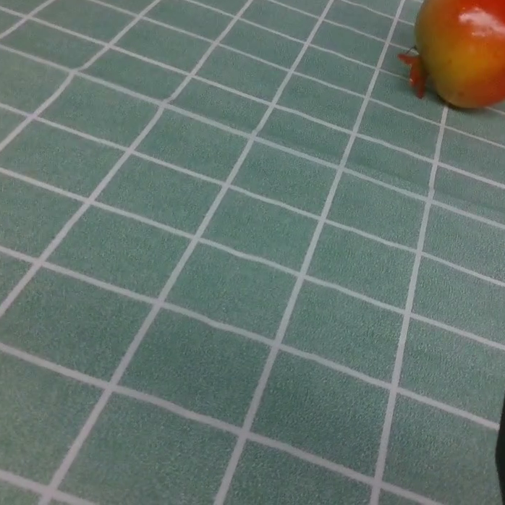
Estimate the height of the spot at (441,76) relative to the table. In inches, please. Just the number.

0.9

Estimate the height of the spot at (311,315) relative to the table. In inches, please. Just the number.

0.0

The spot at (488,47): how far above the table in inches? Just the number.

1.9

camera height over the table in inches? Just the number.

7.9

